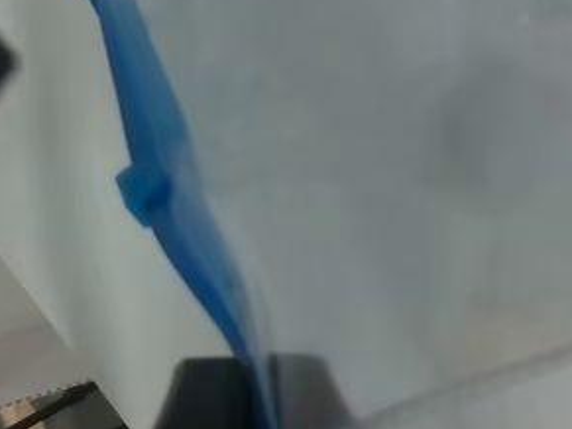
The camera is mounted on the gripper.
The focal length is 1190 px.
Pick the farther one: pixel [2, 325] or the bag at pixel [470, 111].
pixel [2, 325]
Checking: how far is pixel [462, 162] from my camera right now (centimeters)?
29.0
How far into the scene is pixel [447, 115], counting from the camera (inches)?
11.5
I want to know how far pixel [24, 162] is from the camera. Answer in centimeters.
61.9
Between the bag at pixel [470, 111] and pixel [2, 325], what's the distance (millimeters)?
1111
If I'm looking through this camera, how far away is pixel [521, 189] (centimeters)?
27.6
